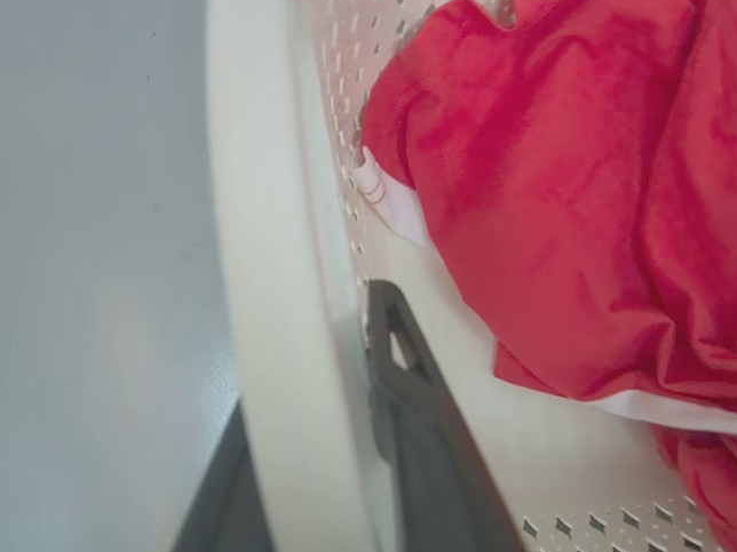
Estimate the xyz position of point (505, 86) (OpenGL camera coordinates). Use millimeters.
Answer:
(44, 62, -175)

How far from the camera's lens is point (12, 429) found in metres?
0.356

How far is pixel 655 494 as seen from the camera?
7.41 inches

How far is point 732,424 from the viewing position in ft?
0.531

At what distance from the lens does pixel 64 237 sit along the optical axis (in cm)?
35.9

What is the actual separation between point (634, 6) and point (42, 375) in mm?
381

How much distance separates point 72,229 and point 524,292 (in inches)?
12.12

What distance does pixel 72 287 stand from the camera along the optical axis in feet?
1.178

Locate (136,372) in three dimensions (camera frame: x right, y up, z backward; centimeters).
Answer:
(-14.4, -5.9, -34.7)

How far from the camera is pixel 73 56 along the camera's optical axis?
1.188 ft

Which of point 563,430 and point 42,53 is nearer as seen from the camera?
point 563,430

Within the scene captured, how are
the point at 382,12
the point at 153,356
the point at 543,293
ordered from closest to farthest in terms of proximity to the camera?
1. the point at 382,12
2. the point at 543,293
3. the point at 153,356

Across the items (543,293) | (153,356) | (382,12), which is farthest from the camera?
(153,356)

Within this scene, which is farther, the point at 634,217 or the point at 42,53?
the point at 42,53

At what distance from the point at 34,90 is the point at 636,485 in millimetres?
410

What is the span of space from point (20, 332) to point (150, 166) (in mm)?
138

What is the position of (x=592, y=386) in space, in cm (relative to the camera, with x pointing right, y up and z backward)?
(7.0, -3.5, -18.0)

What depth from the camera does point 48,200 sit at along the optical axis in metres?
0.360

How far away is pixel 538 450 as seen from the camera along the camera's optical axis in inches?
7.85

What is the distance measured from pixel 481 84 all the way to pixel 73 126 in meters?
0.306

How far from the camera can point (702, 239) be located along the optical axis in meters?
0.168

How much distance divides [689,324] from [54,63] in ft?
1.318

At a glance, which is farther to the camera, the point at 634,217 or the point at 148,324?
the point at 148,324
